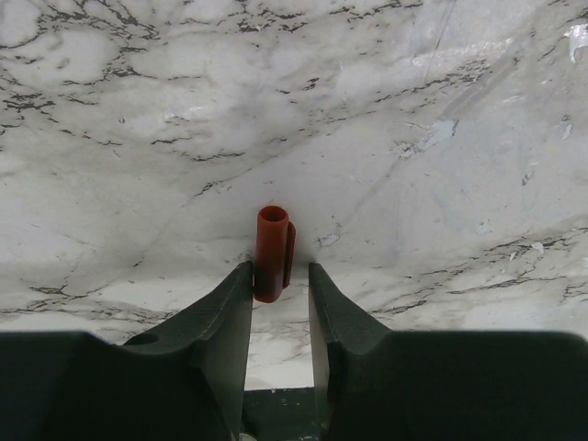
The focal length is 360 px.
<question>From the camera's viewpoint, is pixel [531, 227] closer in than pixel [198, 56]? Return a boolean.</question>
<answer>False</answer>
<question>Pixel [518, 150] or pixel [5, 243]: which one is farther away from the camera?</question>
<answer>Pixel [5, 243]</answer>
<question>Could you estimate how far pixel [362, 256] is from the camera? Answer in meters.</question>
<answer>0.146 meters</answer>
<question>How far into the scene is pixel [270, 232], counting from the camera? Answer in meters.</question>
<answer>0.128 meters</answer>
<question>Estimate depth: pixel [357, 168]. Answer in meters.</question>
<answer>0.120 meters</answer>
